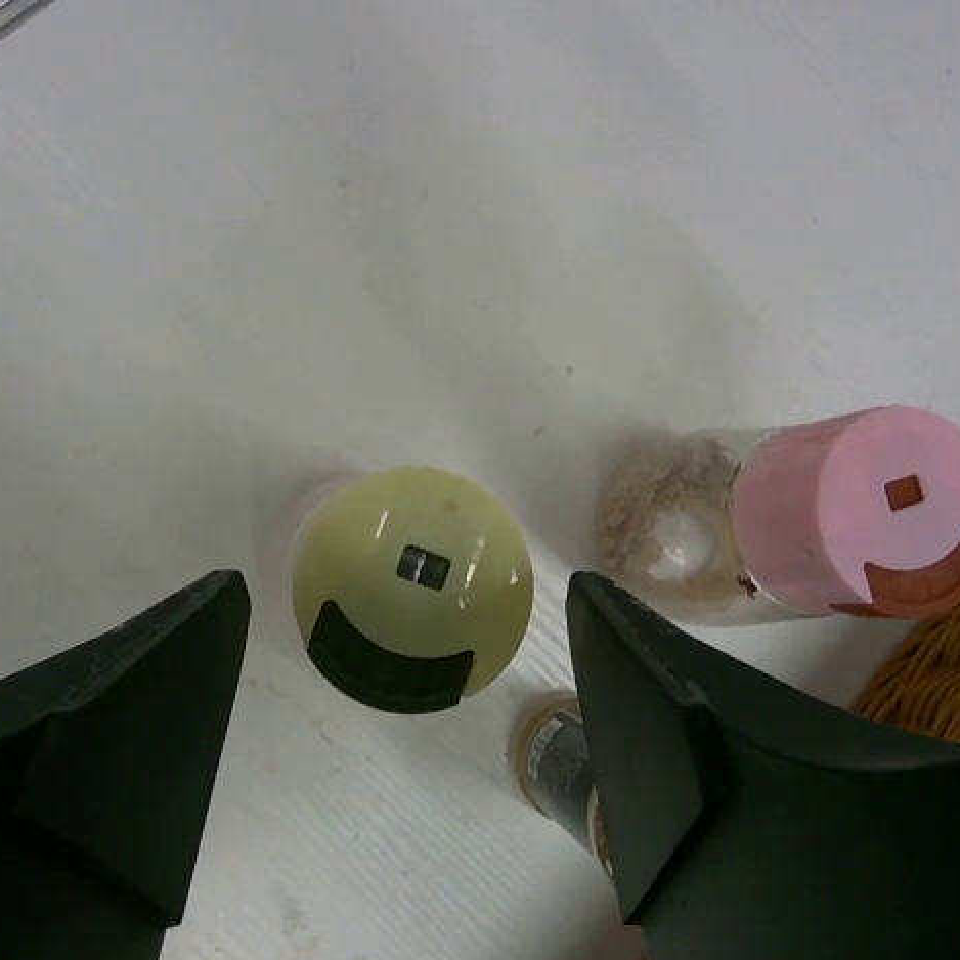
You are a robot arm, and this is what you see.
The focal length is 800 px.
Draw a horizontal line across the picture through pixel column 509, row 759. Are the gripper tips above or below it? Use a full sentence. In the picture, the gripper tips are above pixel column 509, row 759.
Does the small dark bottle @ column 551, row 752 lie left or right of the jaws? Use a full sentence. The small dark bottle @ column 551, row 752 lies to the gripper's right.
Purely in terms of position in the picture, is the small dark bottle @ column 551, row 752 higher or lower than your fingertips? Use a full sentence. In the picture, the small dark bottle @ column 551, row 752 appears lower than the fingertips.
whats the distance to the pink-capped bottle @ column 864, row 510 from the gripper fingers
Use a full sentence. Distance from the claw tips to the pink-capped bottle @ column 864, row 510 is estimated at 4.0 inches.
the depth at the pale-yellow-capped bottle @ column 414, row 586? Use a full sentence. The camera is separated from the pale-yellow-capped bottle @ column 414, row 586 by 5.9 inches.
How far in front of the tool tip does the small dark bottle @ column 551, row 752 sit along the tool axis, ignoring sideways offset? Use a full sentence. Counting only the direction the gripper points, the small dark bottle @ column 551, row 752 is ahead of the jaw tips by 0.4 inches.
